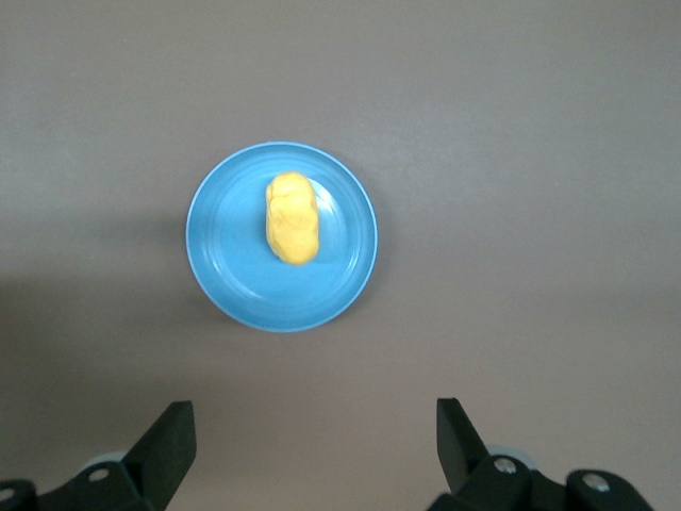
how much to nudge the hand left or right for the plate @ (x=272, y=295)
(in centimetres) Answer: 6 centimetres left.
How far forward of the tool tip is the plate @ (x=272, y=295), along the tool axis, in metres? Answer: That'd be 0.29 metres.
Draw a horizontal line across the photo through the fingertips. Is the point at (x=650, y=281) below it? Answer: No.
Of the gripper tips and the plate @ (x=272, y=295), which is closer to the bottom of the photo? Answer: The gripper tips are nearer the bottom of the photo than the plate @ (x=272, y=295).
